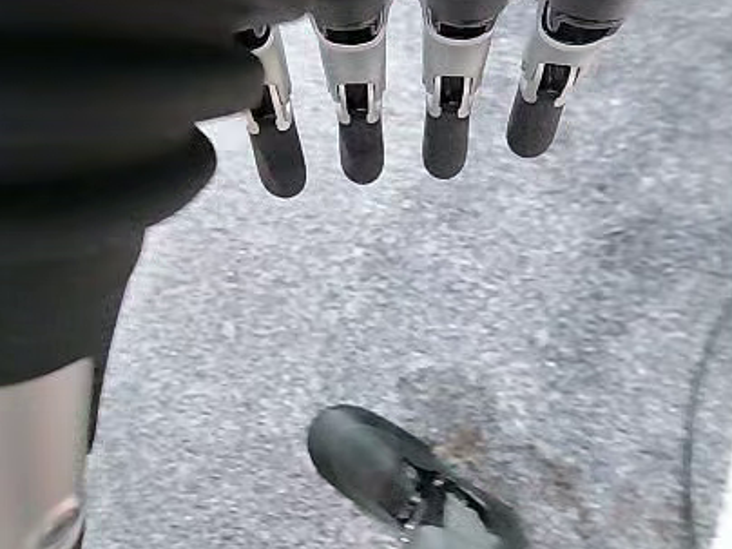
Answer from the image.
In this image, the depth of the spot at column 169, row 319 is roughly 0.54 m.
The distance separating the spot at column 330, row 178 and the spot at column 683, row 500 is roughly 0.43 m.
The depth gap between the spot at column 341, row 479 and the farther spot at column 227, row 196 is 0.11 m.
